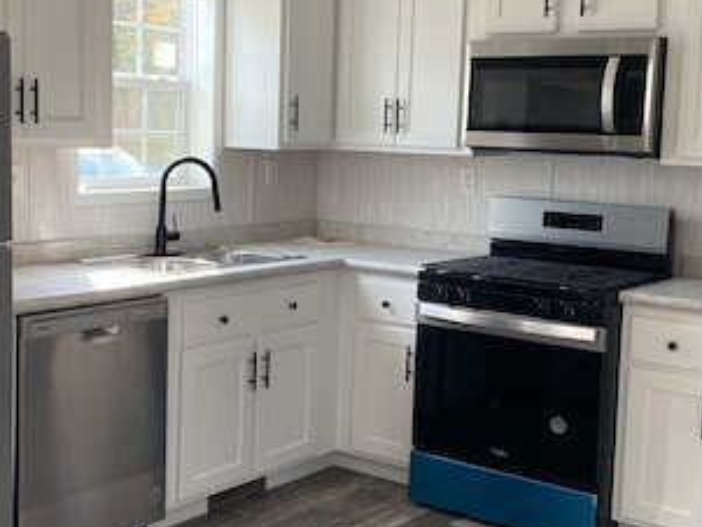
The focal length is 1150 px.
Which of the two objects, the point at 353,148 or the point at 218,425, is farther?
the point at 353,148

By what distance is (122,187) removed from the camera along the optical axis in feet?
14.3

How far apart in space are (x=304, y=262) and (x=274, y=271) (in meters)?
0.20

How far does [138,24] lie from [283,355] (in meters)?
1.40

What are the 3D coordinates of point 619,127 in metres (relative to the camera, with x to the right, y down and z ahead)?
(0.93, -0.47, 4.01)

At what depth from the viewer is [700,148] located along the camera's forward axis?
13.0 feet

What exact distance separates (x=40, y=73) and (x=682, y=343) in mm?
2237

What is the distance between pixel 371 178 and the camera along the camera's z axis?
5139 millimetres

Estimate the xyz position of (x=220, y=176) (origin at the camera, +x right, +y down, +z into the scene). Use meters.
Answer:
(-0.55, -0.37, 4.78)

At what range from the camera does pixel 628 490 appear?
3.90 metres

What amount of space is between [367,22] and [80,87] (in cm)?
145

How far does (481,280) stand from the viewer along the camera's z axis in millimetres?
4033

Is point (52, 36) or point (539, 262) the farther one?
point (539, 262)

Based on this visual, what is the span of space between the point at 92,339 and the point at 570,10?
6.88 ft

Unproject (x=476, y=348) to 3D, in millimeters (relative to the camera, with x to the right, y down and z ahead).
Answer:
(443, 299, 4077)

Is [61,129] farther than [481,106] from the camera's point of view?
No

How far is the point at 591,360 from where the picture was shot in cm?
383

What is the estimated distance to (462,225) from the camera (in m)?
4.87

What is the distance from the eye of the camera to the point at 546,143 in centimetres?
419

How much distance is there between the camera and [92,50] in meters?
3.78

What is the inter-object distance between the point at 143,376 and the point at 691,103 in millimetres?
2067
